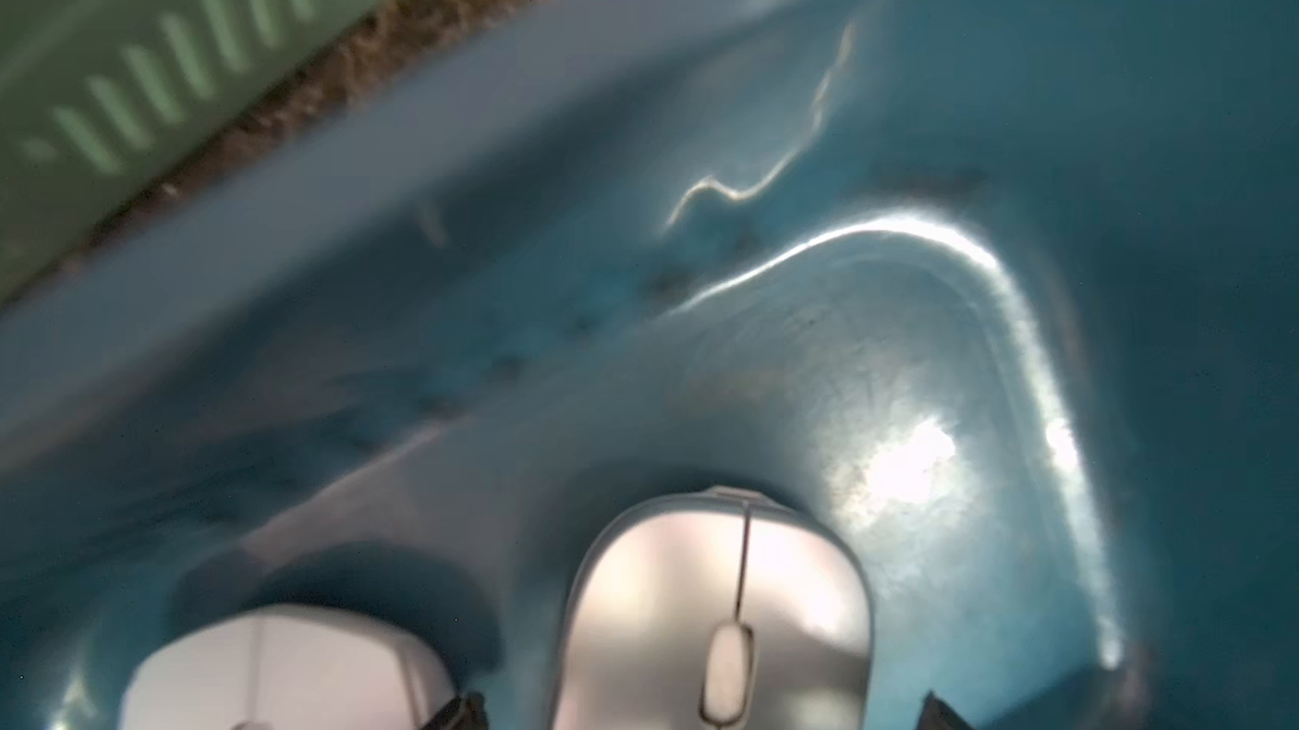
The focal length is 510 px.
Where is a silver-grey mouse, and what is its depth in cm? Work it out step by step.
Pixel: (718, 635)
Edges: (561, 679), (861, 727)
Size in the image = sqrt((861 - 561)^2 + (727 - 679)^2) = 304 px
Real size ≈ 5.5 cm
Depth = focal length * real size / size in the image = 510 * 5.5 / 304 = 9.2 cm
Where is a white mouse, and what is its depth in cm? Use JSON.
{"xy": [272, 708], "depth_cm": 9.1}
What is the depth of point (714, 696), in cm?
8.9
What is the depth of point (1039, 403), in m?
0.098
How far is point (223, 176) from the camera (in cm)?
8.4
